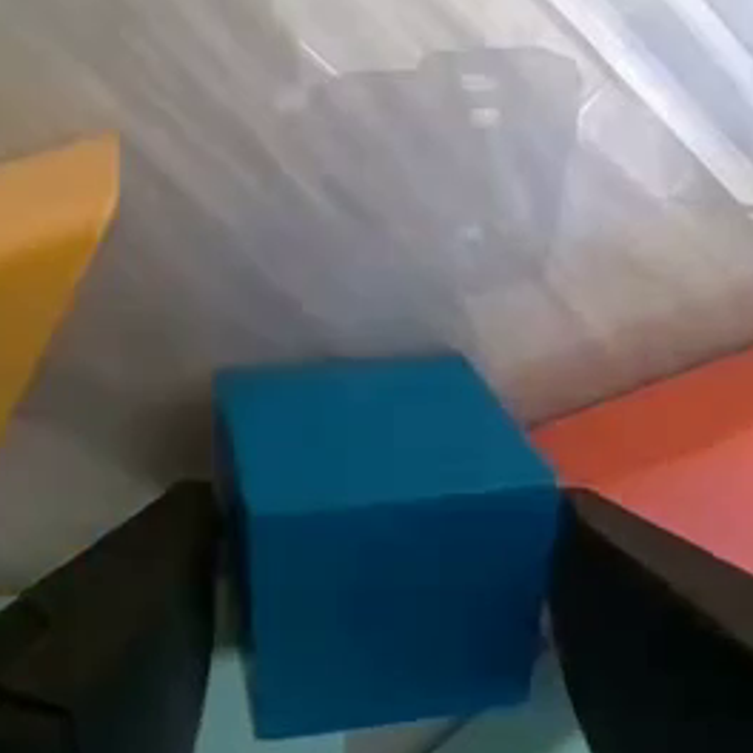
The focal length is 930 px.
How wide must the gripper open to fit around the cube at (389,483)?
About 3.2 centimetres across.

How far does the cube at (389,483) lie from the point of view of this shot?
It's about 9.1 centimetres away.

